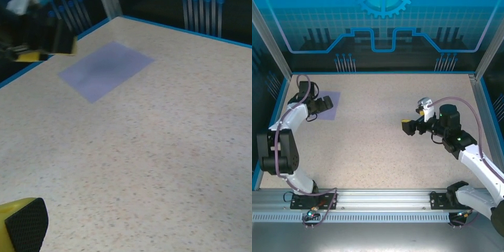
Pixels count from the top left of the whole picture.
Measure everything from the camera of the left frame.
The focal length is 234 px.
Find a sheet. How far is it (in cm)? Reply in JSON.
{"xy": [105, 68], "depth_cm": 61.1}
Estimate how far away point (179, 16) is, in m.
0.68
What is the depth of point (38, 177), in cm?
41.0
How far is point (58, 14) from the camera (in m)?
0.74
